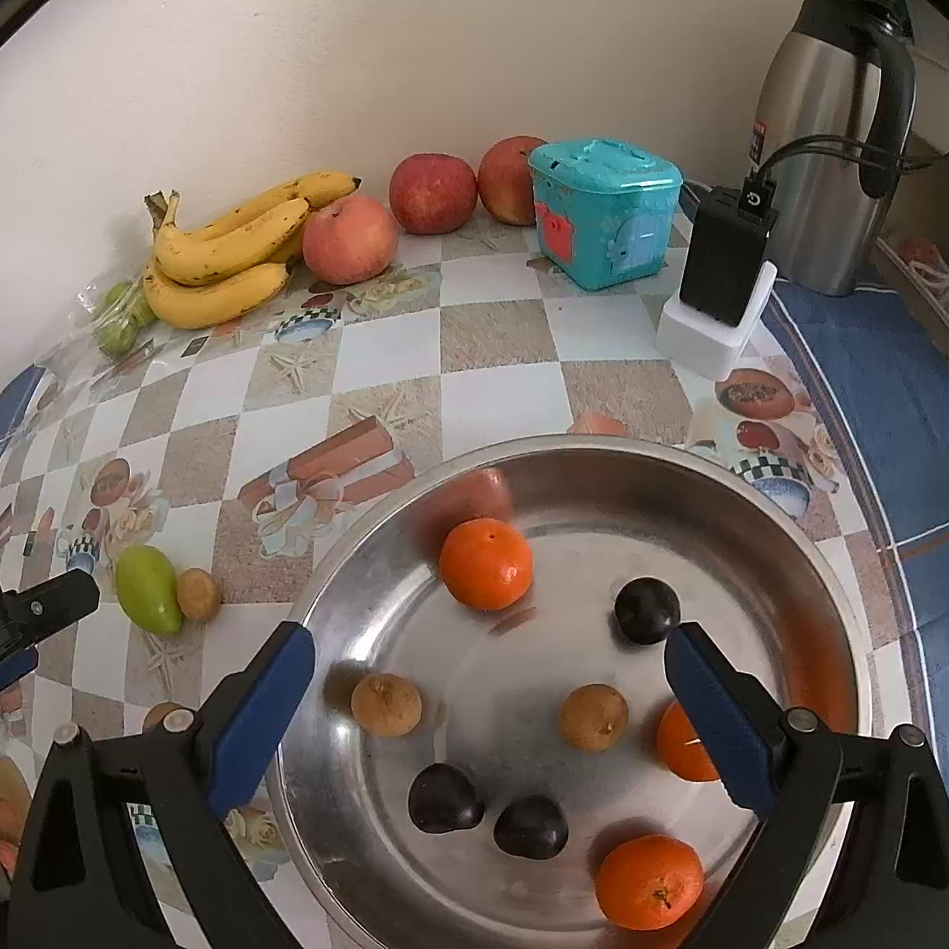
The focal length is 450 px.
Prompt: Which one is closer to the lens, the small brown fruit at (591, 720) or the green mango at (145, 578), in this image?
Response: The small brown fruit

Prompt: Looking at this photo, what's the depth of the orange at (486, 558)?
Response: 0.164 metres

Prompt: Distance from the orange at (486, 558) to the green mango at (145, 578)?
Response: 0.175 metres

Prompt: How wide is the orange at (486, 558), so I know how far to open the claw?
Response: 0.035 metres

